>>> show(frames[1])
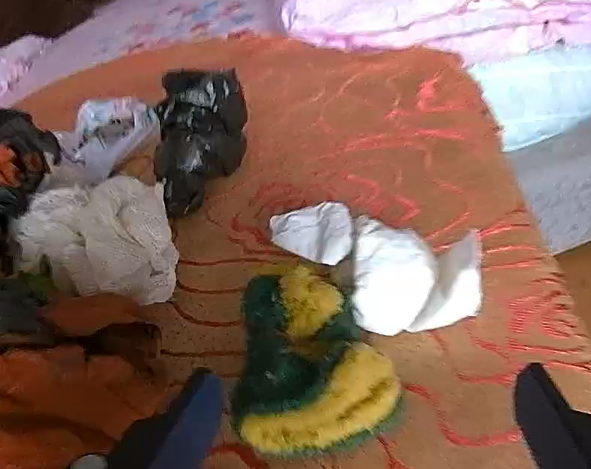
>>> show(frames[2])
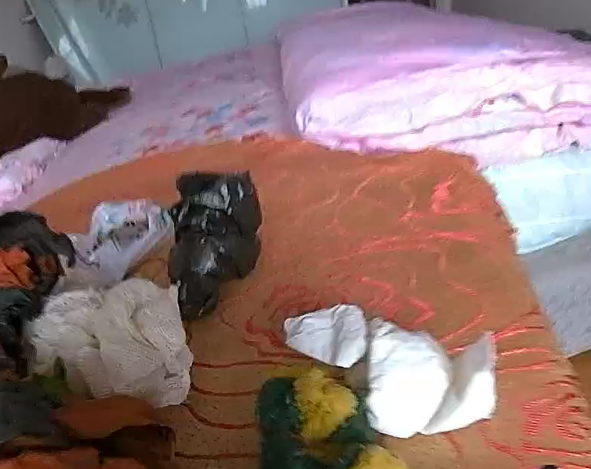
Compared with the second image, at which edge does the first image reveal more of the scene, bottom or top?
Bottom

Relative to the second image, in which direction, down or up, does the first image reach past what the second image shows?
Down

